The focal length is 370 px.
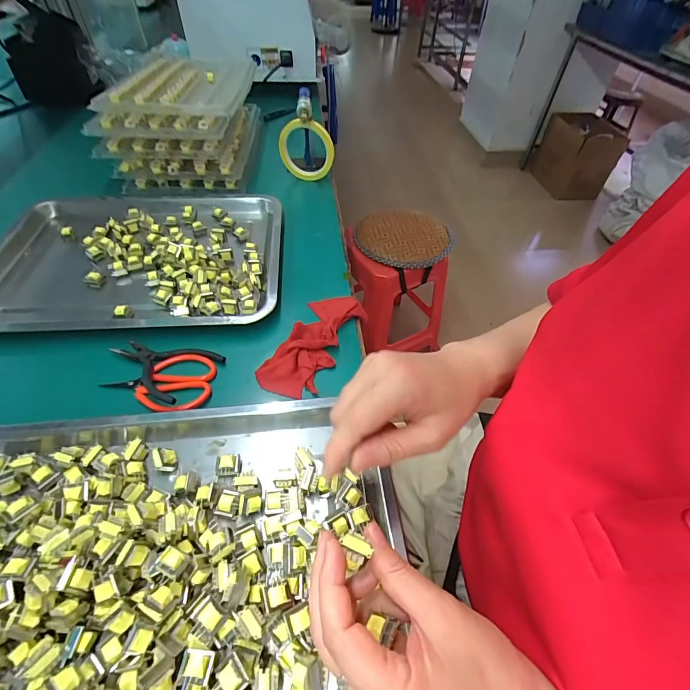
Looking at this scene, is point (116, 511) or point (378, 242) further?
point (378, 242)

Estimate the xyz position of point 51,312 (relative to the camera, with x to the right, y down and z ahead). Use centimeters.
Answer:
(-35.9, -3.9, 44.9)

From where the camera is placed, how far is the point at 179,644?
0.239 m

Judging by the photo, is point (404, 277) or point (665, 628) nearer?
point (665, 628)

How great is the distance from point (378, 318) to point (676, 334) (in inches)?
37.07

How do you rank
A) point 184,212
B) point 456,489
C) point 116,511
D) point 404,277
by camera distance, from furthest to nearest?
point 404,277 > point 184,212 > point 456,489 > point 116,511

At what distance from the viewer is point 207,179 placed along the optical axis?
62.6 centimetres

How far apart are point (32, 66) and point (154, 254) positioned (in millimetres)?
733

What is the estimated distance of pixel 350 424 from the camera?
22.7 centimetres

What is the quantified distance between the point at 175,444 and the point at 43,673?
16.5cm

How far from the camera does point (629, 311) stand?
0.191 meters

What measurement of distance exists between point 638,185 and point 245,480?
197.5 cm

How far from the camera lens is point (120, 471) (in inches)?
12.37

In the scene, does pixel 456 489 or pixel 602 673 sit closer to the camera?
pixel 602 673

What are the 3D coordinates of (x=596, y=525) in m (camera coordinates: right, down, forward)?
(0.120, 0.086, 0.174)

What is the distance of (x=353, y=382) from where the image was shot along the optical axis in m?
0.252

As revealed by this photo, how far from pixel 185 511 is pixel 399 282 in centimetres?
83.2

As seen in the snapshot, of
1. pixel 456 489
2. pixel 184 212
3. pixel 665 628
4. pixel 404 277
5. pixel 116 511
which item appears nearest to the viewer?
pixel 665 628

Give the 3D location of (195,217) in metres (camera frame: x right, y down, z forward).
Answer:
(-0.233, -0.200, 0.572)

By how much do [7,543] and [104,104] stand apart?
58.1 cm

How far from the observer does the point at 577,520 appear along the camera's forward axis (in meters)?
0.182

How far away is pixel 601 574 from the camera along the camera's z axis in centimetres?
17.1

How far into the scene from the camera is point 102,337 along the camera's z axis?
41.8 centimetres
